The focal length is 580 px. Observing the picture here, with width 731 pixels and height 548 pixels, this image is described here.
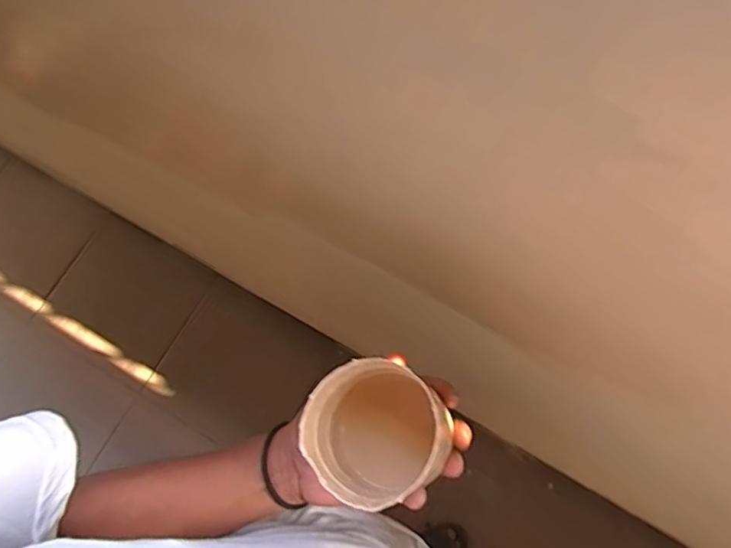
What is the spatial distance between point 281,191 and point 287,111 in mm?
286

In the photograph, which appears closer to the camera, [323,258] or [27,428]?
[27,428]

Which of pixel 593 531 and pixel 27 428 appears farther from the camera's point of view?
pixel 593 531

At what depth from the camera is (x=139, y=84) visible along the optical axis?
1796 millimetres

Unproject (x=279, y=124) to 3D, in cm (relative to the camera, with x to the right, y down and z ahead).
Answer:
(-30.4, -52.4, 204.1)

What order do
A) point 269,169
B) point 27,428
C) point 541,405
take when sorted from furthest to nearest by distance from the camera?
point 269,169 > point 541,405 > point 27,428

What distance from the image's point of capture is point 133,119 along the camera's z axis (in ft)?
5.963

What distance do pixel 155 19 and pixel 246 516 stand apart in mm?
1704

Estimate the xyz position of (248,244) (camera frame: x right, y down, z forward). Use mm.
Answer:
(-435, -109, 2155)

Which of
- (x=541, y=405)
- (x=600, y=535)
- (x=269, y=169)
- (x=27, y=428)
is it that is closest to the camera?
(x=27, y=428)

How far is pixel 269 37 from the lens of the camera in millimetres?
1896

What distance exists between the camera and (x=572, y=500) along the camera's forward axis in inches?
52.85

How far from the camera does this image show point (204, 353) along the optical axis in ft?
4.928

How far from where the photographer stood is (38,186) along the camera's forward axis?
1.719 m

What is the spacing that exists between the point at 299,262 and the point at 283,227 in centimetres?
14.5

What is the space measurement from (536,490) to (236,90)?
1506 mm

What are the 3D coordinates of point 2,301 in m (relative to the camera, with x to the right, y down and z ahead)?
(-1.008, 0.077, 1.604)

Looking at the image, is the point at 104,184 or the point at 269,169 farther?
the point at 269,169

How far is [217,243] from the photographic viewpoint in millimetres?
2101

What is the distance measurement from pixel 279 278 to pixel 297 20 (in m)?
0.890

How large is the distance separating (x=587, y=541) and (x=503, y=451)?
258 mm

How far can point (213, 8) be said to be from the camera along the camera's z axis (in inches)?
70.83

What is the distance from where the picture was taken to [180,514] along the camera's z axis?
44.4cm
